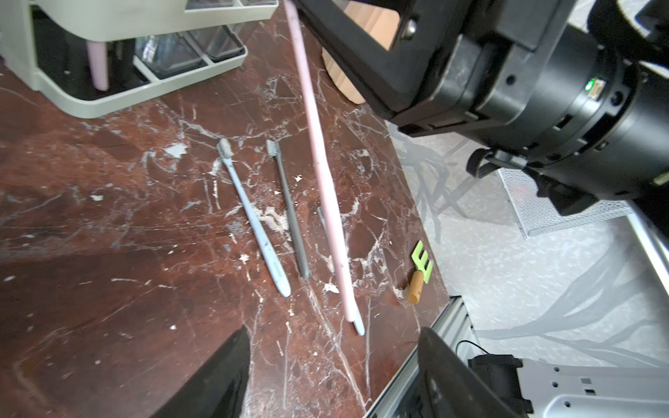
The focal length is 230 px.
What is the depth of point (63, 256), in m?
0.16
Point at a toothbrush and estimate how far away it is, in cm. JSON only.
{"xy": [277, 273], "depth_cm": 26.8}
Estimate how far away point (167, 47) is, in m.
0.25
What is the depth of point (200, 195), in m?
0.24
